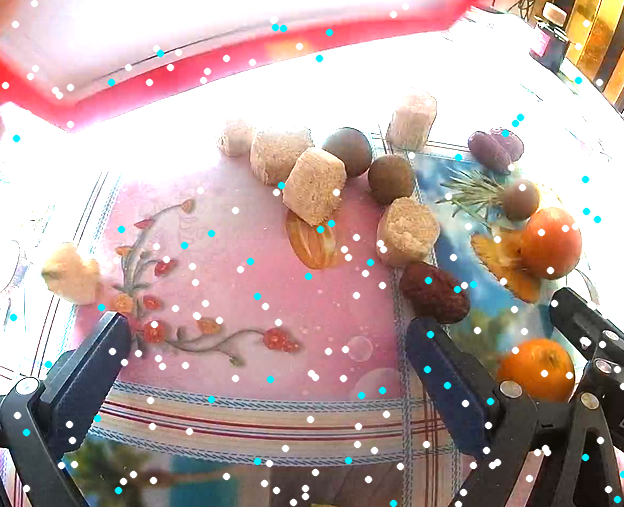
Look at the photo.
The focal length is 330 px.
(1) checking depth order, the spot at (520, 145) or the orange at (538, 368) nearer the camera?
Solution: the orange at (538, 368)
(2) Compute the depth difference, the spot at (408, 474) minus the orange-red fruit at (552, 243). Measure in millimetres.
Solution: roughly -29 mm
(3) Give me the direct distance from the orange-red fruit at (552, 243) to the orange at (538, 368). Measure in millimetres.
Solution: roughly 57 mm
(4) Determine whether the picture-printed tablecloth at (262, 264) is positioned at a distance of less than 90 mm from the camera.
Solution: no
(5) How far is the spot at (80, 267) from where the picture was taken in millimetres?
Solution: roughly 99 mm
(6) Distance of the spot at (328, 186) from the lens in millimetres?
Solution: roughly 127 mm
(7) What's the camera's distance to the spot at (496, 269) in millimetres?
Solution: roughly 141 mm
